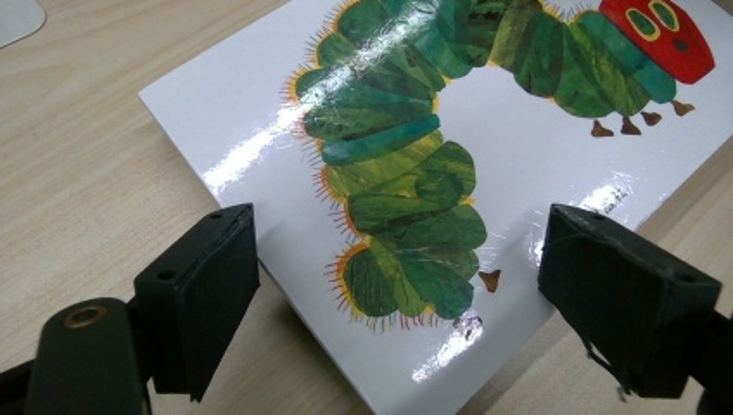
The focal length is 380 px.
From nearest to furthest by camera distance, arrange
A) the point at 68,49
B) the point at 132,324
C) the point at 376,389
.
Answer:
the point at 132,324 < the point at 376,389 < the point at 68,49

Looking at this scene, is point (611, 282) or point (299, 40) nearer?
point (611, 282)

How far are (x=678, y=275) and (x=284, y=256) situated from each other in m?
0.082

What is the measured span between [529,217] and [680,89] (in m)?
0.093

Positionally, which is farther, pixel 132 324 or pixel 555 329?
pixel 555 329

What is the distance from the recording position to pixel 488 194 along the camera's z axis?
0.105 metres

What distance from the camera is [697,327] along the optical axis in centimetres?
6.3

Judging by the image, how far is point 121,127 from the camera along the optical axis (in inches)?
5.42

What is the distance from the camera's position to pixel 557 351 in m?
0.117

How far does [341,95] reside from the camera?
115 millimetres

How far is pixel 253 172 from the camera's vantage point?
103 mm

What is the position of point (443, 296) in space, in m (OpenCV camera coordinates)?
(0.020, 0.023, 0.096)

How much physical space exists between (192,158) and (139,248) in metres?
0.040

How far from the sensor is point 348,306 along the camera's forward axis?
9.4 cm

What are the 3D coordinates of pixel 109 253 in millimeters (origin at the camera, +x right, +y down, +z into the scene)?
(-83, 15, 120)

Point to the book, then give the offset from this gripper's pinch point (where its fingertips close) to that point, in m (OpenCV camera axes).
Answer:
[450,130], offset (0.016, -0.031, 0.001)

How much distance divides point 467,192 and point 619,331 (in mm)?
48

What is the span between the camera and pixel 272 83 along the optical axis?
0.118m
